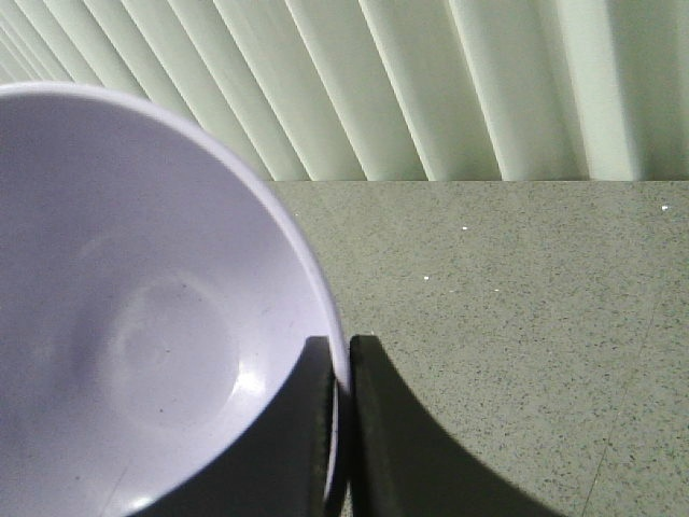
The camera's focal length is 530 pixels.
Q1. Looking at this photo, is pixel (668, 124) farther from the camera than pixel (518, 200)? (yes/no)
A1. No.

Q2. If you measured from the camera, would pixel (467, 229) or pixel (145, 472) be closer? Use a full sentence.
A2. Weighing pixel (467, 229) against pixel (145, 472) for camera distance, the nearer is pixel (145, 472).

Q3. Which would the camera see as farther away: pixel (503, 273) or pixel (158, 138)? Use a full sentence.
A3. From the camera's viewpoint, the farther of pixel (503, 273) and pixel (158, 138) is pixel (503, 273).

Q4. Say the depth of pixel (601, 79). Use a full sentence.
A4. The camera is separated from pixel (601, 79) by 59.6 cm.

